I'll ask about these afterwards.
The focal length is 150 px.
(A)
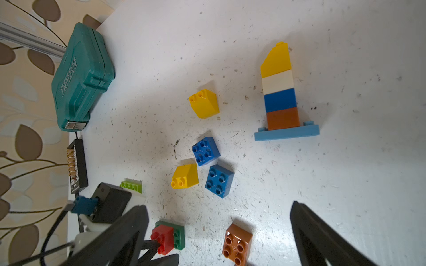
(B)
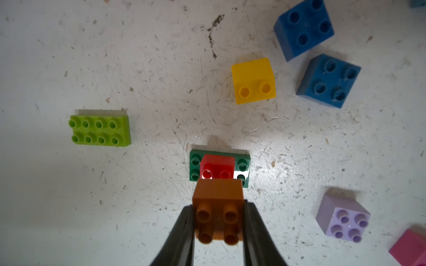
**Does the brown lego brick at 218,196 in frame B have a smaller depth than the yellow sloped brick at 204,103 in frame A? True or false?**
True.

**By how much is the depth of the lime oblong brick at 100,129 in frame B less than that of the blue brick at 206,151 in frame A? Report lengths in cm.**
5.4cm.

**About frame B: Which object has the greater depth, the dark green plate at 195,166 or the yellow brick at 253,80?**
The dark green plate.

